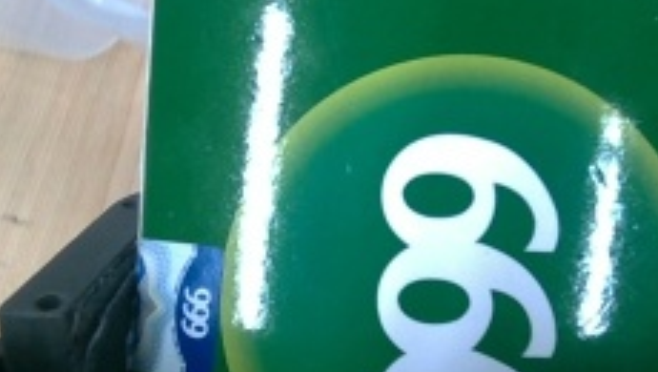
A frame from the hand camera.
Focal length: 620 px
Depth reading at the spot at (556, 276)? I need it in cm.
7.0 cm
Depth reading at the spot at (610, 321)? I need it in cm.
7.0 cm
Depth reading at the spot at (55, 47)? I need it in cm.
32.0 cm
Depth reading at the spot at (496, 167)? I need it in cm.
7.1 cm
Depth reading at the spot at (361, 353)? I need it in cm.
7.2 cm
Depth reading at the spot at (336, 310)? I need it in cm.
7.3 cm
